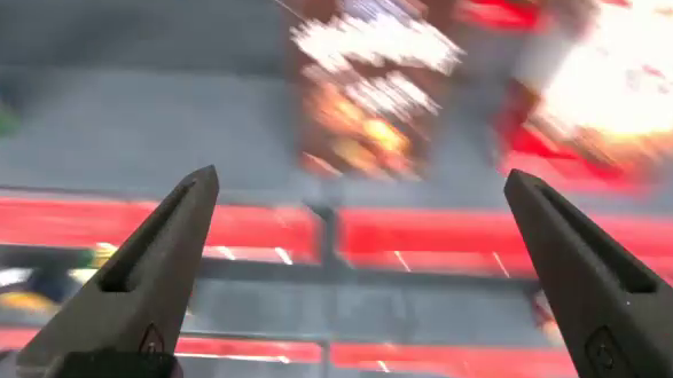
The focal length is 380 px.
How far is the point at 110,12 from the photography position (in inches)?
17.60

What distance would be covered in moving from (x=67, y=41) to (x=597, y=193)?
1.760 feet

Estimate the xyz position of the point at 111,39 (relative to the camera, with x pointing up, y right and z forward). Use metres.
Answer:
(0.161, -0.241, 0.419)

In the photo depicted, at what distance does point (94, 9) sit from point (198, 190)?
461 mm

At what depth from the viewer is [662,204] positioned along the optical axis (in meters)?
0.318

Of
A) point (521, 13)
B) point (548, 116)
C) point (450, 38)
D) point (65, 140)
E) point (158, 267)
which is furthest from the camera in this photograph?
point (521, 13)

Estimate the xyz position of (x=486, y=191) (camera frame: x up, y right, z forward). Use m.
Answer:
(-0.002, 0.124, 0.314)

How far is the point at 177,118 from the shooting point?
0.352 m

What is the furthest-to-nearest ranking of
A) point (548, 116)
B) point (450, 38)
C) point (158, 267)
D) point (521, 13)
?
point (521, 13), point (548, 116), point (450, 38), point (158, 267)

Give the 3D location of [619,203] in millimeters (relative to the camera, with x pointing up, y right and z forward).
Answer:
(-12, 235, 317)

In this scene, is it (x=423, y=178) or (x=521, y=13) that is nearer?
(x=423, y=178)

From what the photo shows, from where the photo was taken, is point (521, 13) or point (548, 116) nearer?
point (548, 116)

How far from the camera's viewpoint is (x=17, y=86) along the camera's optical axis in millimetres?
368

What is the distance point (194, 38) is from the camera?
0.430 m

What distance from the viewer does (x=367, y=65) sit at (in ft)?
0.704

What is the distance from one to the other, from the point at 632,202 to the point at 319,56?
11.42 inches

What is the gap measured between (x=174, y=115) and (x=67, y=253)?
5.64 inches

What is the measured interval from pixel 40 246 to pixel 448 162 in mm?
331

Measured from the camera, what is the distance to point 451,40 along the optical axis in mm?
208

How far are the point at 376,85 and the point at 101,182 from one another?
228 mm

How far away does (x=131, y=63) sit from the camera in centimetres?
39.7

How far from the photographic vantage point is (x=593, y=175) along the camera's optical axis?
30.9cm

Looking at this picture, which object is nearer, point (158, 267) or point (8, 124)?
point (158, 267)
